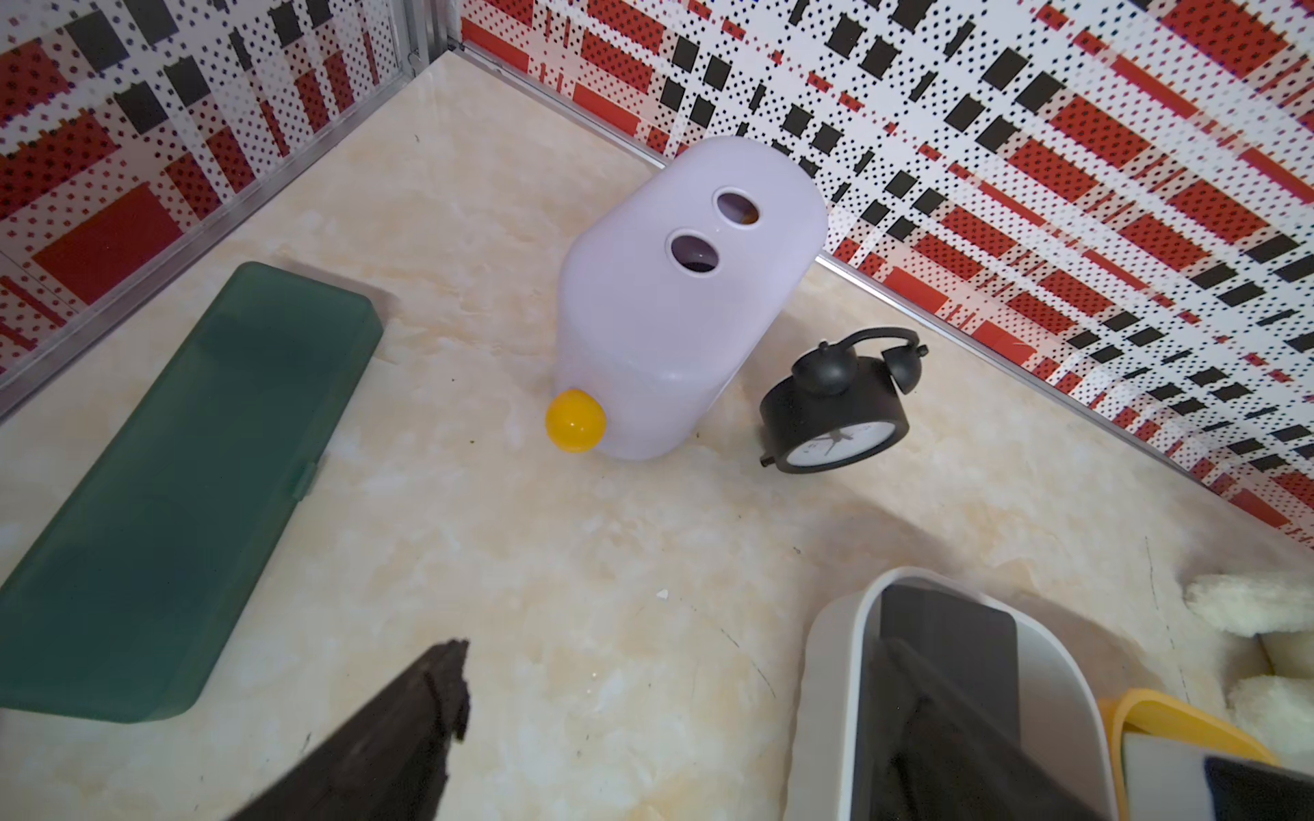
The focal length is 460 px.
### Sweeping your gaze from the left side of the picture, which of the yellow ball or the black alarm clock would you notice later?
The black alarm clock.

### Someone faces the lens and wants the black alarm clock. Starting from the yellow ball, which way should they reach, their right or left?
Left.

### To keep a napkin apart from the unsorted green case at x=125, y=594, which side of the photo, right or left, should it be placed on?
Right.

### Someone directly behind the camera, looking where it looks, wants to face the unsorted green case at x=125, y=594. Should they turn right or left?
Left.

